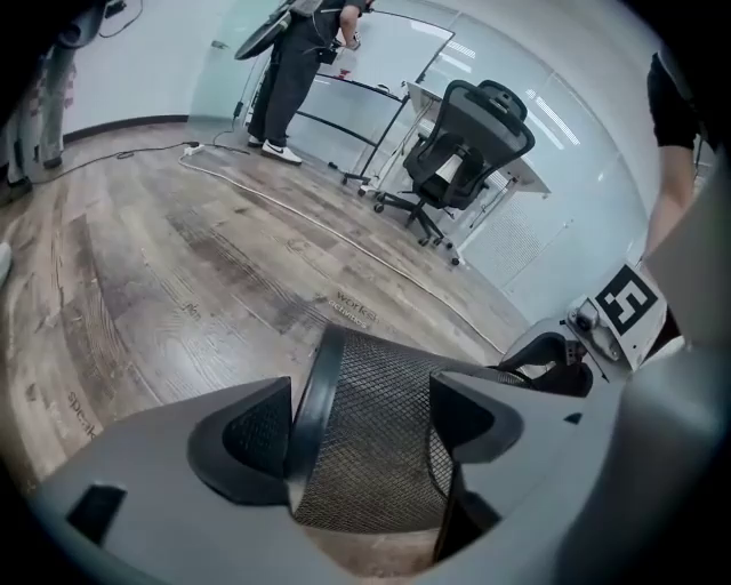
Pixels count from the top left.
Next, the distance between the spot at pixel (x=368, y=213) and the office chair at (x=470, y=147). Roughly 0.704 m.
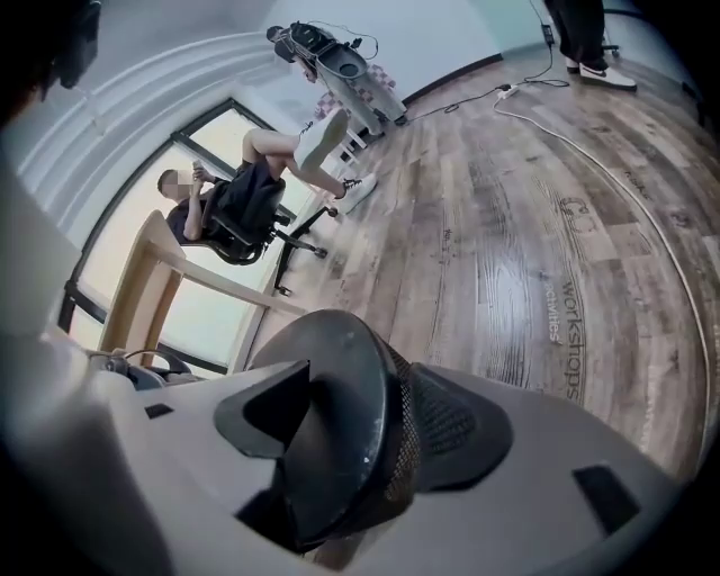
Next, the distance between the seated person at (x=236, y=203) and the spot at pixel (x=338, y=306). Roughly 0.739 m.
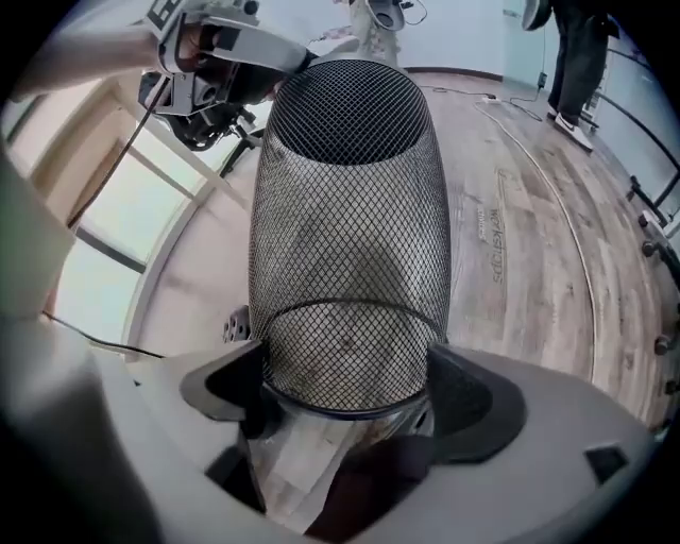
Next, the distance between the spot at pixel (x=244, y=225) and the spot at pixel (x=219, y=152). Roughly 1.213 m.
